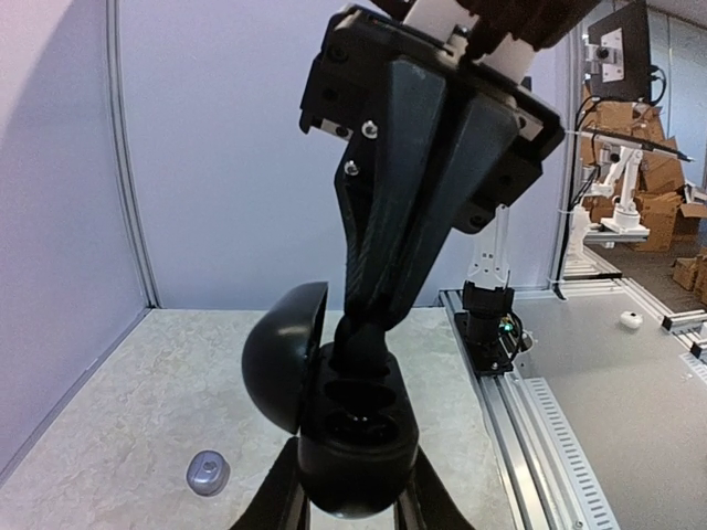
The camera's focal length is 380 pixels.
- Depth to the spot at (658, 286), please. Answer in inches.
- 93.6in
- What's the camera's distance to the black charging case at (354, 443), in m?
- 0.063m
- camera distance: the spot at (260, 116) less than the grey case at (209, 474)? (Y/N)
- N
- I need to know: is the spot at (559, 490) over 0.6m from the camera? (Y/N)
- N
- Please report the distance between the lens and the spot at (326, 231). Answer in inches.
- 32.5in
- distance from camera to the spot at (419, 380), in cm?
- 58.8cm
